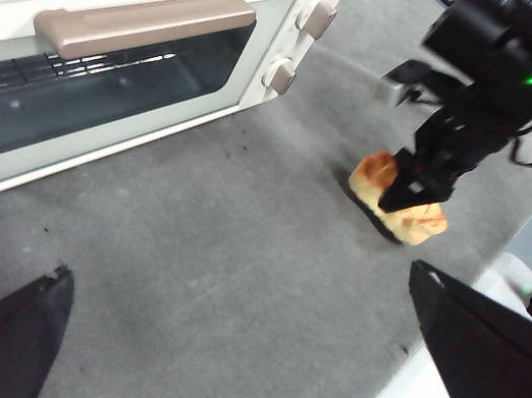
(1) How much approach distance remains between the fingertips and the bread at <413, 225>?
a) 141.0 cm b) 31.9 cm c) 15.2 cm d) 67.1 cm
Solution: b)
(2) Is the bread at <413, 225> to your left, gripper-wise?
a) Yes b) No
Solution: b)
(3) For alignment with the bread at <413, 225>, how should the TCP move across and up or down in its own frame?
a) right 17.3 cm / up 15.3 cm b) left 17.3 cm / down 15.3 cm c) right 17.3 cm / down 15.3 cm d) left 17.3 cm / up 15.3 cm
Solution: c)
